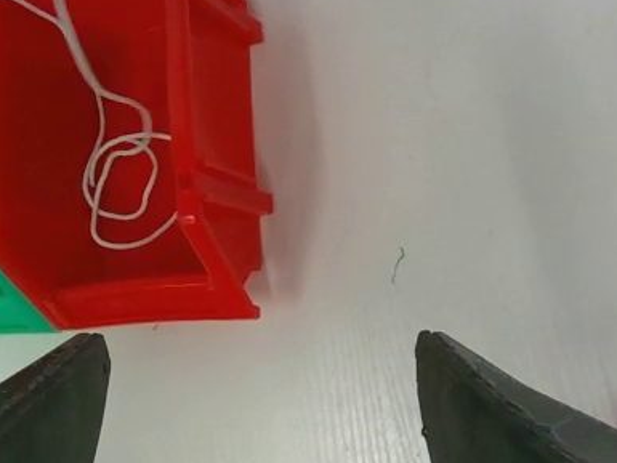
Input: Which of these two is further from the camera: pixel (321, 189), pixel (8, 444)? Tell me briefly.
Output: Probably pixel (321, 189).
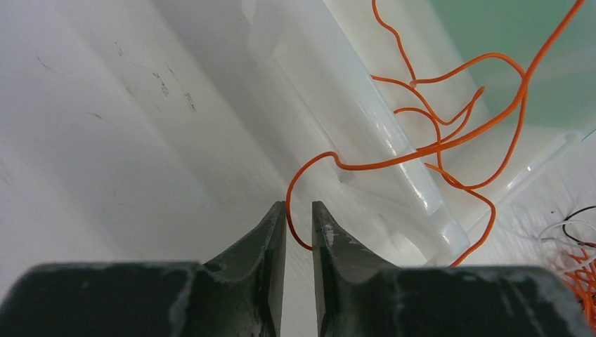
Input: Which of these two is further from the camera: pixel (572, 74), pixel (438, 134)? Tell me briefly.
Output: Probably pixel (438, 134).
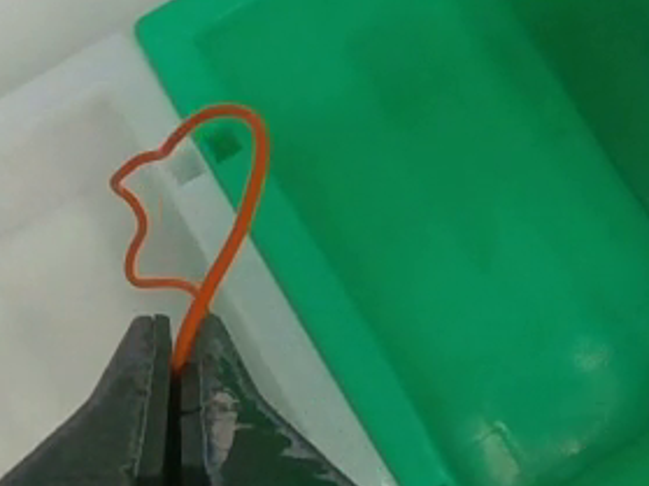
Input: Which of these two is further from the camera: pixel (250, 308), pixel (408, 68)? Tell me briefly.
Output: Probably pixel (408, 68).
